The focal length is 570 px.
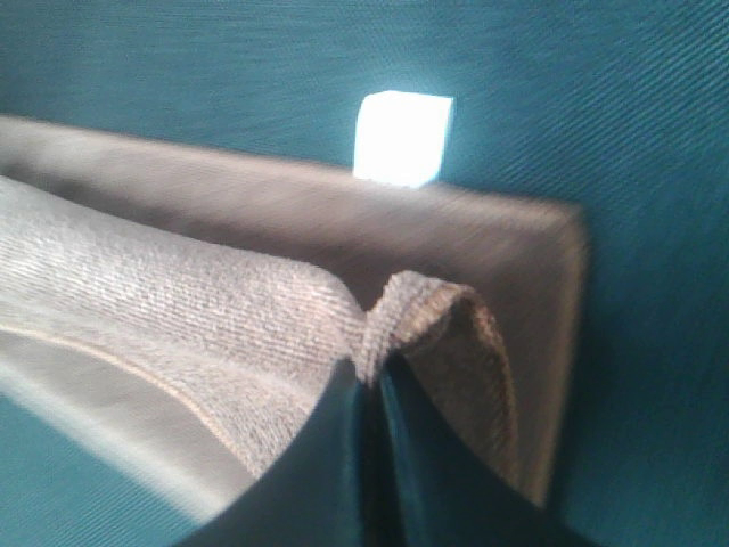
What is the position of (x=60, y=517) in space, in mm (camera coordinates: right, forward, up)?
(-121, 229, -105)

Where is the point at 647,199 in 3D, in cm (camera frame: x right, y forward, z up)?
(6.2, 12.6, 1.2)

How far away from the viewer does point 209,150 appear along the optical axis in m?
0.188

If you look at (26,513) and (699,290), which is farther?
(26,513)

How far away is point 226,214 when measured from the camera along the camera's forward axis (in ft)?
0.603

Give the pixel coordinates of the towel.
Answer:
[422,309]

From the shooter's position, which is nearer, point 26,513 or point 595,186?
point 595,186

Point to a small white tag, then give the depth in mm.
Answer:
(401,137), 154 mm

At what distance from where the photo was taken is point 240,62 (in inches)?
7.12

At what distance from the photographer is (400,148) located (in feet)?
0.507

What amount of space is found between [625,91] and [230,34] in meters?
0.120

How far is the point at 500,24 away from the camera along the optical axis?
0.455ft

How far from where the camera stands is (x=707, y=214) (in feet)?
0.396

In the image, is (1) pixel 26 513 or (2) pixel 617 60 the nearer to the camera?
(2) pixel 617 60

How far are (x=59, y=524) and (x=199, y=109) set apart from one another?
0.573ft

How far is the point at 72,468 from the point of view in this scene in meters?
0.224

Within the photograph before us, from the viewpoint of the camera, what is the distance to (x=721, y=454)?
12.2cm

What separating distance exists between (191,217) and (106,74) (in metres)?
0.069
